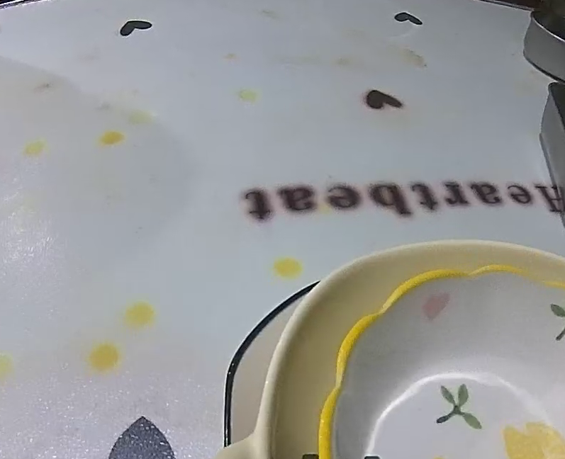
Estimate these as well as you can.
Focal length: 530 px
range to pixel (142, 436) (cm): 20.3
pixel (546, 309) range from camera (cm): 19.1
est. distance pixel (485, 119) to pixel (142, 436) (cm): 33.2
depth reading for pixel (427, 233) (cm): 29.5
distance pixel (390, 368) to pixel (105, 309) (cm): 14.0
